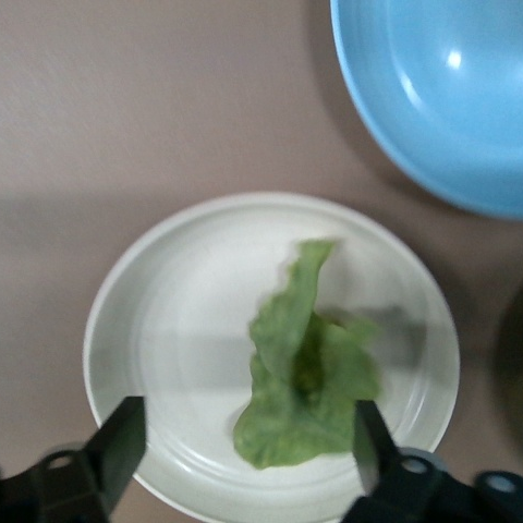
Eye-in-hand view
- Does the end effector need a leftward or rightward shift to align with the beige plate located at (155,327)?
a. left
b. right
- a
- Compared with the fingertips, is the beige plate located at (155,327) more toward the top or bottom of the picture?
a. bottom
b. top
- b
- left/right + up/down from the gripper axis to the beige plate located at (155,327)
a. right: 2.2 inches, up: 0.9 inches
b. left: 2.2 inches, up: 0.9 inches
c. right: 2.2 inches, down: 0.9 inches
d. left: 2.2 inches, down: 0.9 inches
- b
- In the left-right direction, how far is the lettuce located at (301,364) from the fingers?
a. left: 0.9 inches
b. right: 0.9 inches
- b
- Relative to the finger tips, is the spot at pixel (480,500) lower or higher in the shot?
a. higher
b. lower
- b
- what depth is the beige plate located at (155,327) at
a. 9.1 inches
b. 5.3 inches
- a
